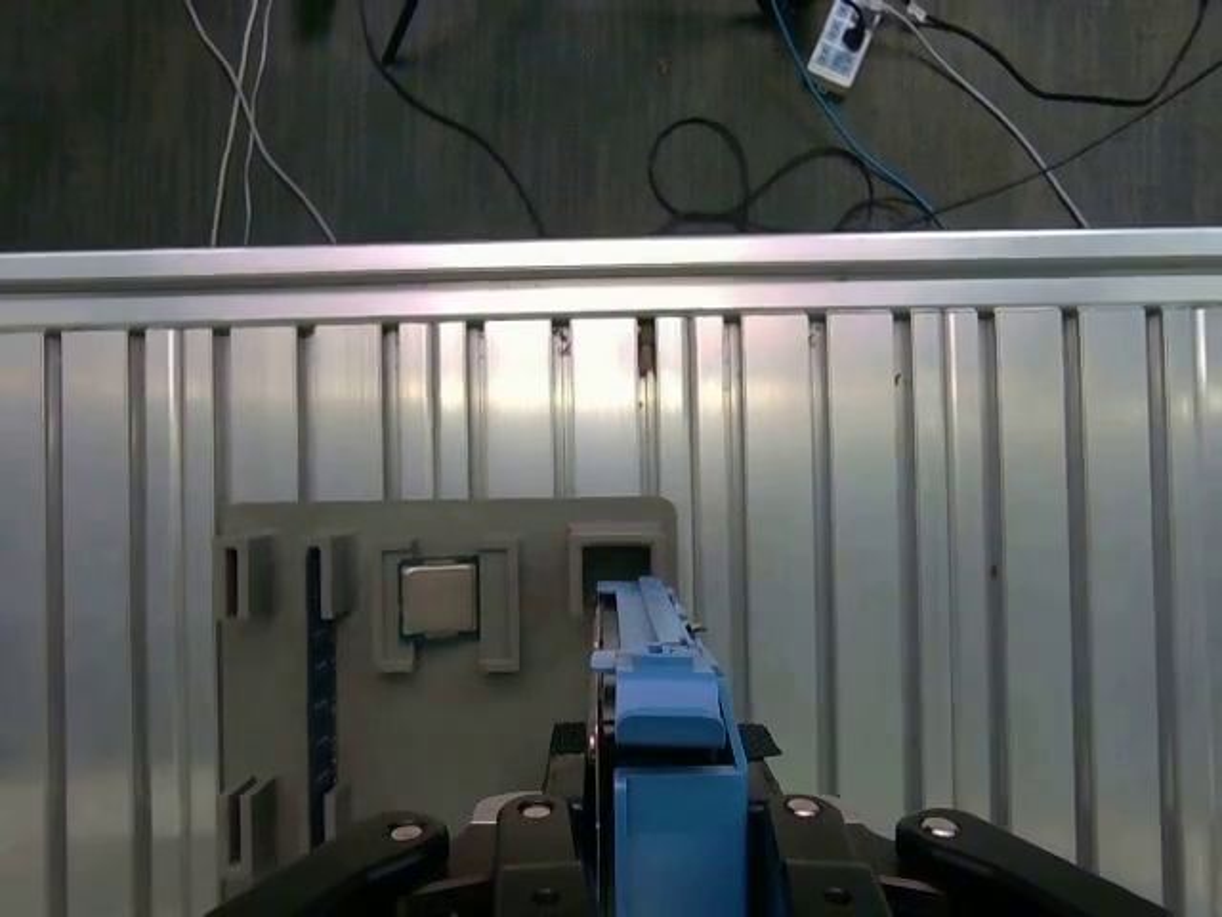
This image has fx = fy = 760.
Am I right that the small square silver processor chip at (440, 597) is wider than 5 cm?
No
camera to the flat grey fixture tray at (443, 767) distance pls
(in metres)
0.341 m
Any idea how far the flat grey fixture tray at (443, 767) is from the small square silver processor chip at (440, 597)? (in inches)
3.1 in
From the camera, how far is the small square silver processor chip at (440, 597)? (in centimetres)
33.3 cm
